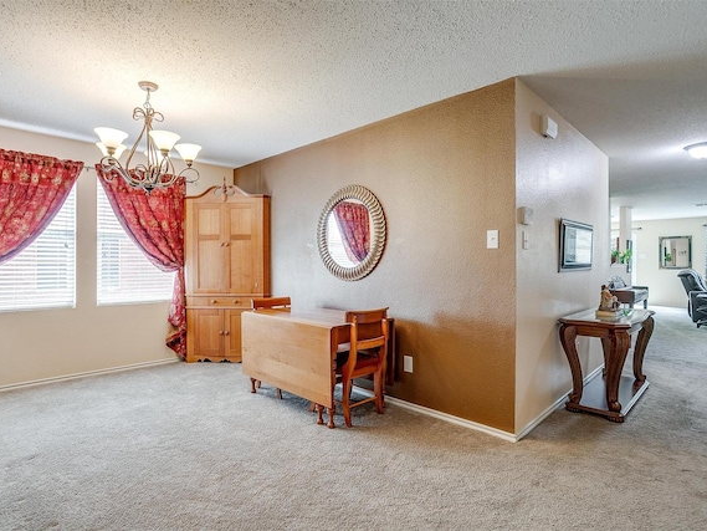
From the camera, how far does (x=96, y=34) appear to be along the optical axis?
209cm

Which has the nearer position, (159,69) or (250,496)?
(250,496)

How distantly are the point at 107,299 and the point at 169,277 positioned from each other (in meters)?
0.66

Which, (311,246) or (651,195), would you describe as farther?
(651,195)

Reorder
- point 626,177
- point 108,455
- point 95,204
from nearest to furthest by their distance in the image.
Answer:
point 108,455 → point 95,204 → point 626,177

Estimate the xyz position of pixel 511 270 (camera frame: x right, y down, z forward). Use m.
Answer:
(1.00, 0.03, 2.62)

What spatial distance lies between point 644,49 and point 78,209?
4.61 metres

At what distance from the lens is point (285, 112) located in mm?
3207

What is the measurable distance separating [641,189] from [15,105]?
24.7 feet

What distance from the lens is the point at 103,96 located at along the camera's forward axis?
2.86m

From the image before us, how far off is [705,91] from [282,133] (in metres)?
3.14

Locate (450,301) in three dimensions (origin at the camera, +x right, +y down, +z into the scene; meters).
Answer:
(0.69, 0.26, 2.92)

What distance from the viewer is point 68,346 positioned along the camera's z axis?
12.8 feet

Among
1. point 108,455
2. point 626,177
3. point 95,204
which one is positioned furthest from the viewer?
point 626,177

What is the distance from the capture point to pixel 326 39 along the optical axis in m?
2.17

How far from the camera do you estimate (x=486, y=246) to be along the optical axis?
2.73 m

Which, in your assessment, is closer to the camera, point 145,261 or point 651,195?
point 145,261

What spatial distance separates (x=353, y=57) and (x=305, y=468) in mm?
2317

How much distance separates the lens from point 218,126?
3518 millimetres

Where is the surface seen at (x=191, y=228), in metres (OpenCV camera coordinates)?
(-1.80, -0.42, 4.56)

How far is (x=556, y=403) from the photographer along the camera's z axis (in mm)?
3163

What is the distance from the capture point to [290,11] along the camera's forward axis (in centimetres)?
193

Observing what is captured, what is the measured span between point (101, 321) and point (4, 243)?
3.54 feet
